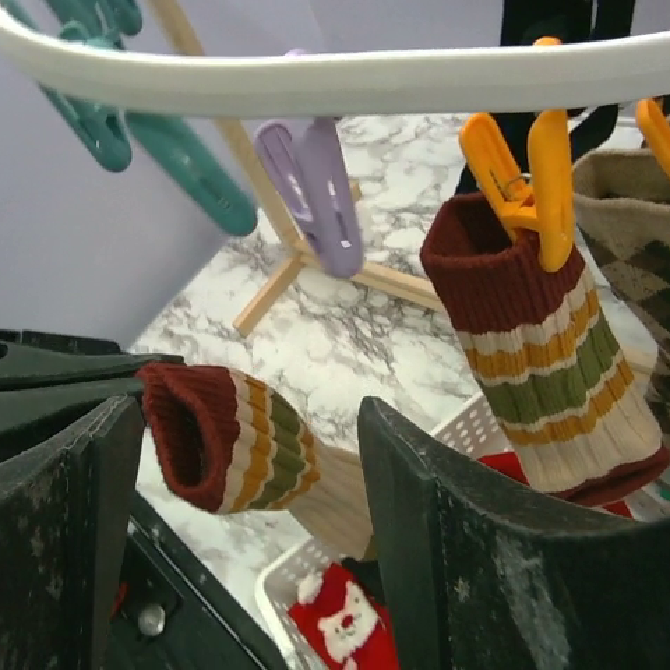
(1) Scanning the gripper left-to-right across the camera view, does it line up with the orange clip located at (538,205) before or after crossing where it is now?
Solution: after
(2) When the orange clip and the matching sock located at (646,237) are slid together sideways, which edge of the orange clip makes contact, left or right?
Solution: right
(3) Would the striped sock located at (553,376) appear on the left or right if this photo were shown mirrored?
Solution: left
